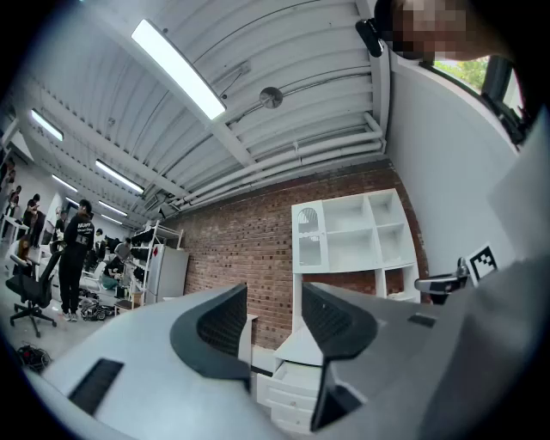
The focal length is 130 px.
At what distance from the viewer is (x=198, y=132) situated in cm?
148.9

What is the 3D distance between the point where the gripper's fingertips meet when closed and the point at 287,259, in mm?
1414

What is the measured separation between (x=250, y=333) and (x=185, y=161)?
9.185ft

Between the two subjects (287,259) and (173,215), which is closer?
(287,259)

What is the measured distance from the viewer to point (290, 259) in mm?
1433

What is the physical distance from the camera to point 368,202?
3.283 feet

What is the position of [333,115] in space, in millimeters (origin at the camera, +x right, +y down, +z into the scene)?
(717, -1259, 1257)

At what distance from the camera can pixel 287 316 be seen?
3.924 ft

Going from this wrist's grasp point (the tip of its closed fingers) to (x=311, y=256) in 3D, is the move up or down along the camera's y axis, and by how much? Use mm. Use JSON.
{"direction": "down", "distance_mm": 265}

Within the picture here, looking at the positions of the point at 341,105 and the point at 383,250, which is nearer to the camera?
the point at 383,250

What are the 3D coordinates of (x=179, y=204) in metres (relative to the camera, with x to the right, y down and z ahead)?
(-2.234, -0.320, 2.649)

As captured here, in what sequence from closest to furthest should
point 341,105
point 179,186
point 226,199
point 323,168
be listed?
point 341,105 < point 323,168 < point 226,199 < point 179,186

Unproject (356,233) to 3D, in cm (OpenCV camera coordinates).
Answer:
(72.4, 13.1, 103.2)

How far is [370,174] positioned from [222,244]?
2.37 meters

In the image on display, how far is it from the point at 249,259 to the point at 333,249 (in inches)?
41.65

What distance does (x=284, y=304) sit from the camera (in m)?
1.26

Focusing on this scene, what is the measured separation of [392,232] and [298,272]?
0.96 m

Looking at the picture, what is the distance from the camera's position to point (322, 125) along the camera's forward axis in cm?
142.0

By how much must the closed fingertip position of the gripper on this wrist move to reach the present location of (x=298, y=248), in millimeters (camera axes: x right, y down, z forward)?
(207, 213, 1002)

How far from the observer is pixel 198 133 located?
1499mm

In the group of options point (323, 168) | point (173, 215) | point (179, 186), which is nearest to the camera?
point (323, 168)

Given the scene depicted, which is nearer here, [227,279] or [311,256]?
[311,256]

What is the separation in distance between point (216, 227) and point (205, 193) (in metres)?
0.72

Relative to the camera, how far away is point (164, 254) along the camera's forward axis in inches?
69.79

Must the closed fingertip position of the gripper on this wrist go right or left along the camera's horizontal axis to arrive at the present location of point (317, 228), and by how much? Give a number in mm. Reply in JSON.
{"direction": "right", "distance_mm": 374}

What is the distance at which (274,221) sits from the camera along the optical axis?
5.654ft

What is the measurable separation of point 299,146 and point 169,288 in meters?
3.12
